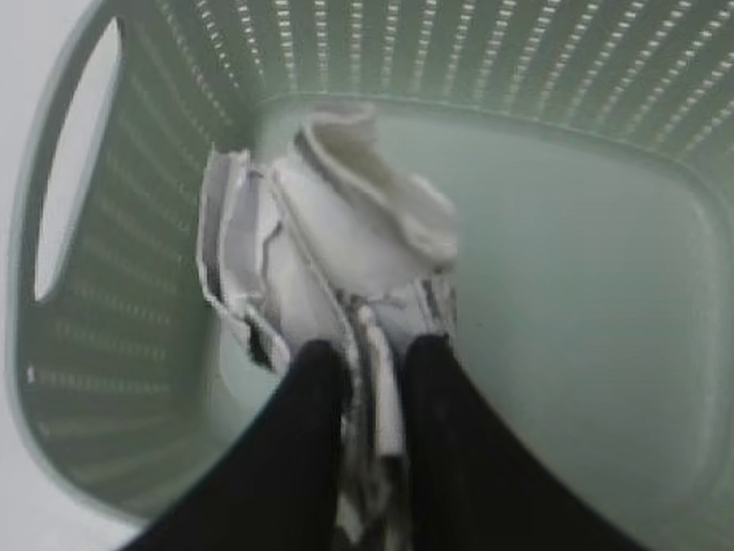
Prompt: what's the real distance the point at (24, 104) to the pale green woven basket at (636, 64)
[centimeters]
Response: 18.6

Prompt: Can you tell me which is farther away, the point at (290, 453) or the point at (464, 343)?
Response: point at (464, 343)

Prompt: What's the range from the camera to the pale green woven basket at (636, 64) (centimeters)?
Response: 21.7

